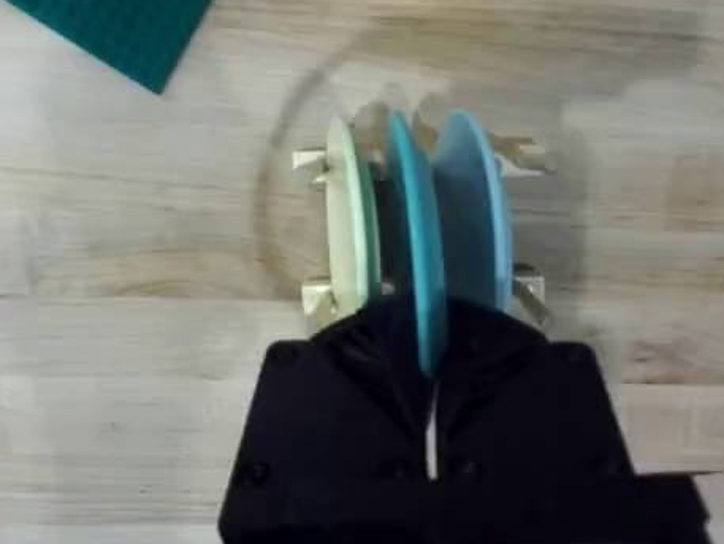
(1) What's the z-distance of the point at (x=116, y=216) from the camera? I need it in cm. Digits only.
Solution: 31.2
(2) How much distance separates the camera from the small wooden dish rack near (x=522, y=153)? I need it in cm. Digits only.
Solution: 28.1
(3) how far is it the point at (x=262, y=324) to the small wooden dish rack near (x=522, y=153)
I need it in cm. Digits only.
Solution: 16.4
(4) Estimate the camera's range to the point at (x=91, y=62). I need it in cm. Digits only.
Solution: 29.6
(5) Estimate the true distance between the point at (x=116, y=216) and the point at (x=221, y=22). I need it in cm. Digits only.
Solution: 11.1
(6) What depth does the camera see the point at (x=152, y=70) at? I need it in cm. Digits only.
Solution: 29.3
